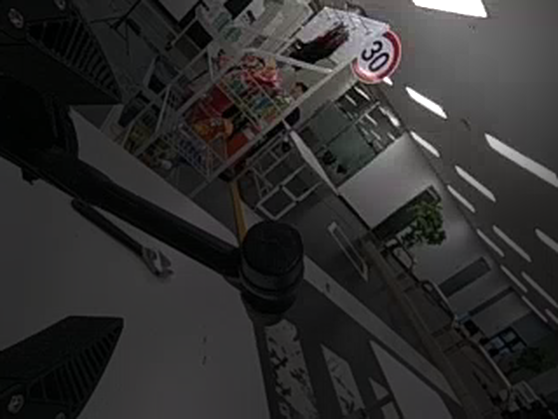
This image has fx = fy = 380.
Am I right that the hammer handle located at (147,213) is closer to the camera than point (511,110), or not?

yes

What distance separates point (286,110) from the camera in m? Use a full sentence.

The scene depth at point (286,110) is 1.30 meters.

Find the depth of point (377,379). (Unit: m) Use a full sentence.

Point (377,379) is at a depth of 3.47 meters.

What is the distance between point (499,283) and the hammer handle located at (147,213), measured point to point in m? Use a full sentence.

Point (499,283) and the hammer handle located at (147,213) sit about 7.89 meters from each other.

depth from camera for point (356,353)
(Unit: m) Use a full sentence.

From the lens, point (356,353) is about 3.49 meters away.

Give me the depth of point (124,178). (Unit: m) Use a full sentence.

Point (124,178) appears at a camera distance of 0.73 meters.

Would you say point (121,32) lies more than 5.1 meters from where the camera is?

no

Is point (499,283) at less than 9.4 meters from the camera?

yes

